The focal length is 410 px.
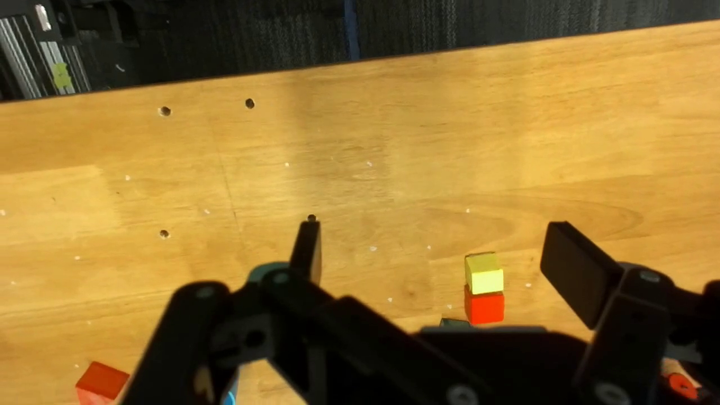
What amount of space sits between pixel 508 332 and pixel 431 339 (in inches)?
0.76

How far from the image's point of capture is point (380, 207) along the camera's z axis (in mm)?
445

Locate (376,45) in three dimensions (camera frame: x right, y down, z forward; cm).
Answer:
(3.8, -39.9, 103.7)

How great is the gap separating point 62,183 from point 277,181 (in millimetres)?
217

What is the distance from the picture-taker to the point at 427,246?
46.7 cm

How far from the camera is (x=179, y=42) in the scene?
101.7cm

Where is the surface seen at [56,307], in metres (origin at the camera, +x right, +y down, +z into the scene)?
(-0.354, 0.120, 0.480)

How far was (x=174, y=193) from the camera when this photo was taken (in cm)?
43.0

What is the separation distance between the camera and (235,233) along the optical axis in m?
0.449

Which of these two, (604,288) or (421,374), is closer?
(421,374)

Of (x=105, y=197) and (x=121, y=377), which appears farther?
(x=121, y=377)

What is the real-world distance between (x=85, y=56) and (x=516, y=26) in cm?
106.6

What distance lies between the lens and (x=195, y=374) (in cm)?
8.0

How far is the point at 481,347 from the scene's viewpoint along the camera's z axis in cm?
9.0

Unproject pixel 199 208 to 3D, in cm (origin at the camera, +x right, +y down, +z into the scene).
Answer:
(-17.1, 0.5, 43.7)

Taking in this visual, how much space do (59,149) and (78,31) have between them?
122mm

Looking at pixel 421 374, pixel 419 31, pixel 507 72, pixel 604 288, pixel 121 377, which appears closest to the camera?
pixel 421 374

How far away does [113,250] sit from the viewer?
453mm

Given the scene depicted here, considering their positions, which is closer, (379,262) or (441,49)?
(379,262)

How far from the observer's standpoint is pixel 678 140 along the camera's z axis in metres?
0.432

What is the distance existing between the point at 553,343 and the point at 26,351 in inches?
24.84

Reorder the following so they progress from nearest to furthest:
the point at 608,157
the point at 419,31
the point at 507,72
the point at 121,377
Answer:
the point at 507,72, the point at 608,157, the point at 121,377, the point at 419,31

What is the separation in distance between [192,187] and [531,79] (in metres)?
0.357
